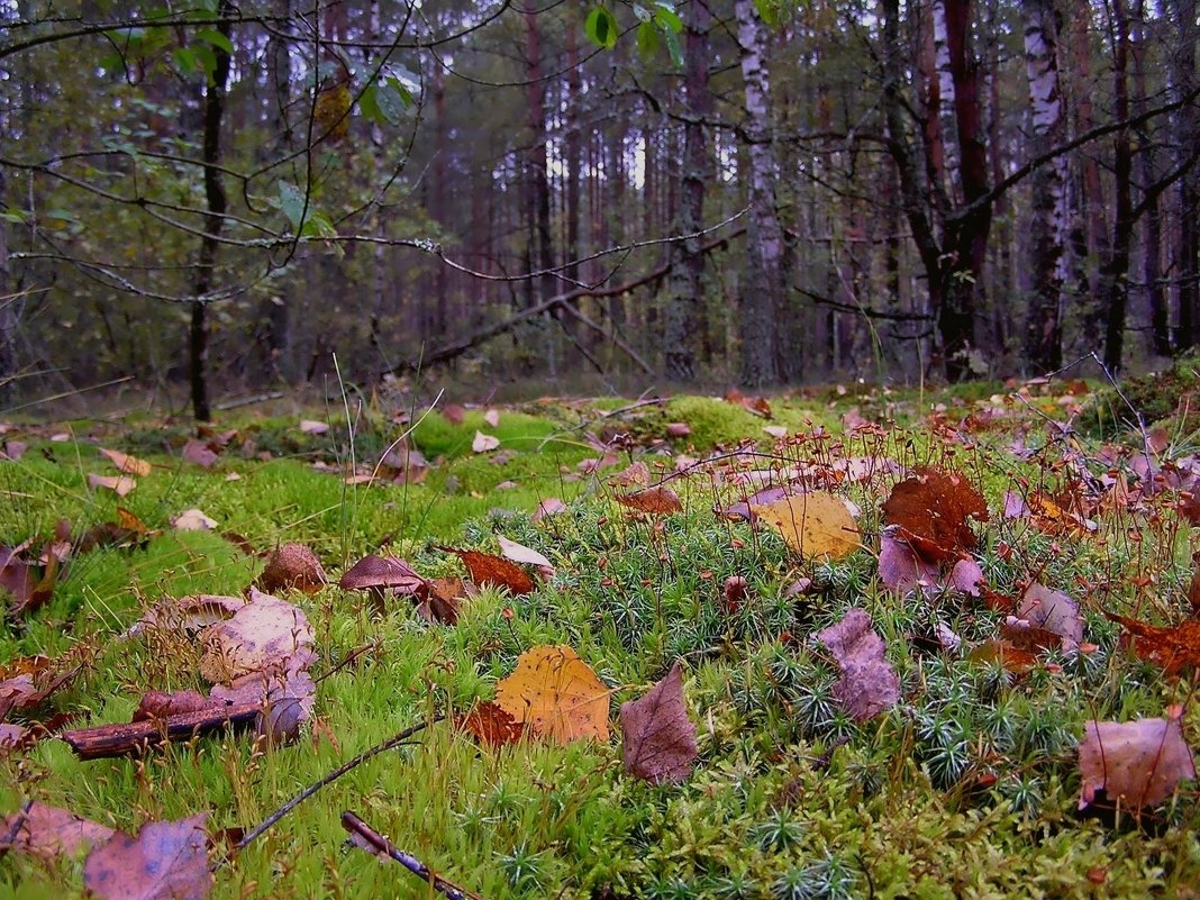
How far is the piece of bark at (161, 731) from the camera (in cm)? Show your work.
Endpoints: (69, 747), (257, 717)
Actual size ≈ 8.2 cm
Size in the image = √((257 - 69)² + (747 - 717)²) = 190 px
Focal length ≈ 1180 px
Distance = focal length · actual size / size in the image = 1180 · 8.2 / 190 = 50.9 cm
